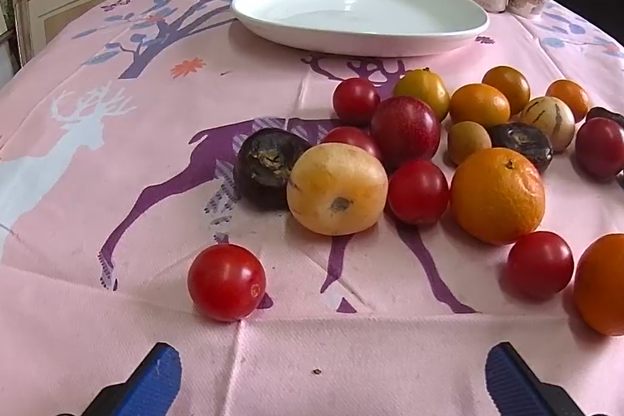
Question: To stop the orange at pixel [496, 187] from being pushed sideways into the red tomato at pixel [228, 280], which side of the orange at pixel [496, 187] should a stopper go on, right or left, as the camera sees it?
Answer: Left

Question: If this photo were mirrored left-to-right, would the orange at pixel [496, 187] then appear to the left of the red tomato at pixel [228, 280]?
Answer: Yes

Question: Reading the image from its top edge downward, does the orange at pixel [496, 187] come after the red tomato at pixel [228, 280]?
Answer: No

